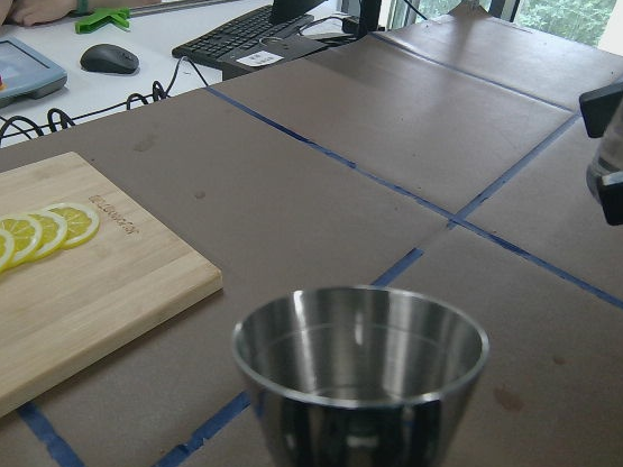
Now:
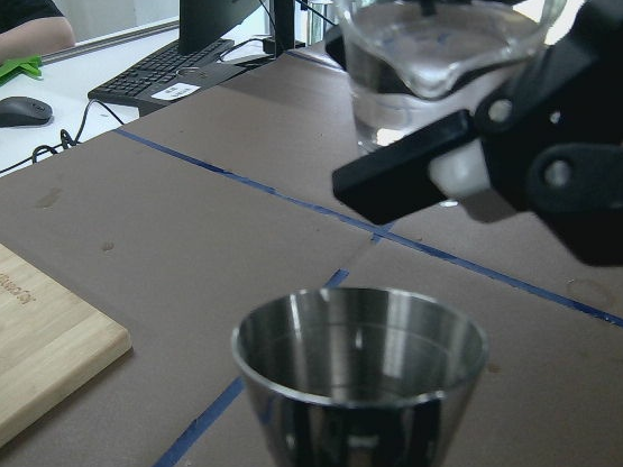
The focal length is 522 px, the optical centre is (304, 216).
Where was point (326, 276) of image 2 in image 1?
[401, 253]
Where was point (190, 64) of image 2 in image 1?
[270, 34]
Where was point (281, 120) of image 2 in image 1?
[363, 99]
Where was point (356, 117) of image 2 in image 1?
moved
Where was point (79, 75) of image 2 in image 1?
[163, 32]
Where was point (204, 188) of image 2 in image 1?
[289, 153]
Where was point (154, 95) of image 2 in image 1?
[239, 60]
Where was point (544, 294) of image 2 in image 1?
[613, 301]
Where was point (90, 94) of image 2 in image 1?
[175, 51]
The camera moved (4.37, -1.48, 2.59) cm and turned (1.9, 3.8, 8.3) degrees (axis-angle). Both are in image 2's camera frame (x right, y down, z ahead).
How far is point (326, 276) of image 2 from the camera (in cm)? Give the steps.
Same point in image 1: (401, 253)
Lens distortion: small
Corrected for the turn = (401, 253) rotated by (-1.9, -3.8, -8.3) degrees = (371, 258)
Shift in x = 371 − 326 = 45 px
Pixels from centre = 371 − 304 = 67 px
Depth = (focal length × move right − pixels from centre × move ahead) ÷ shift = (522 × 4.37 − 67 × 2.59) ÷ 45 = (2281.14 − 173.53) ÷ 45 = 2107.61 ÷ 45 = 46.8 cm
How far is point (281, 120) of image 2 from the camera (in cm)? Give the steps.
Same point in image 1: (363, 99)
Lens distortion: small
Corrected for the turn = (363, 99) rotated by (-1.9, -3.8, -8.3) degrees = (312, 113)
Shift in x = 312 − 281 = 31 px
Pixels from centre = 312 − 304 = 8 px
Depth = (focal length × move right − pixels from centre × move ahead) ÷ shift = (522 × 4.37 − 8 × 2.59) ÷ 31 = (2281.14 − 20.72) ÷ 31 = 2260.42 ÷ 31 = 72.9 cm
